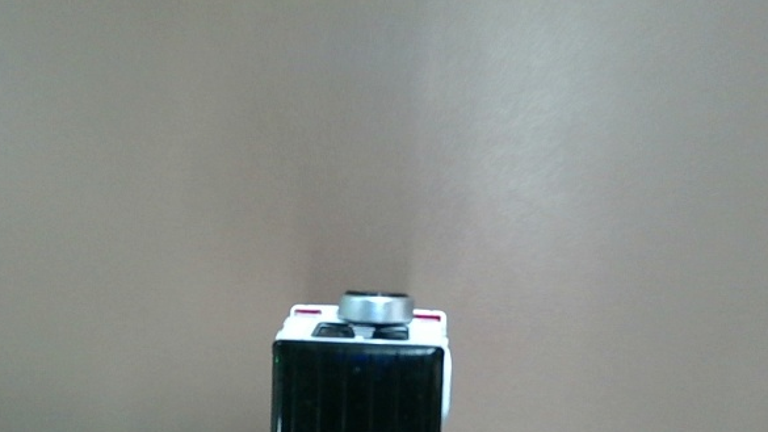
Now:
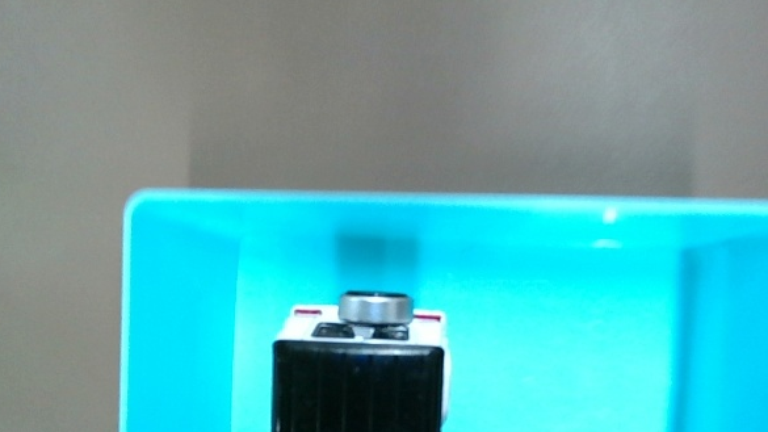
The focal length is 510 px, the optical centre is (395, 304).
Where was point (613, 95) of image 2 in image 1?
out of view
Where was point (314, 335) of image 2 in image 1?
moved
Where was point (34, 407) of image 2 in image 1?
out of view
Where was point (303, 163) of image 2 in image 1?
out of view
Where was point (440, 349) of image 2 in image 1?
moved
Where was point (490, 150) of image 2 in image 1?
out of view
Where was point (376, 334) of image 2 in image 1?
moved
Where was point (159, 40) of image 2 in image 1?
out of view
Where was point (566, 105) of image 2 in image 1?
out of view
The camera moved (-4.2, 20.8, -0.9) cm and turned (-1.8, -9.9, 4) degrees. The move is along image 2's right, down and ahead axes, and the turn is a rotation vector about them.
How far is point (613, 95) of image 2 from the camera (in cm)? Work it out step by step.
In image 1: out of view, so can't triangulate
Estimated depth ≈ 27.0 cm
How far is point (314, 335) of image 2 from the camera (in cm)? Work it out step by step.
In image 1: it moved, so can't triangulate
Estimated depth ≈ 12.8 cm
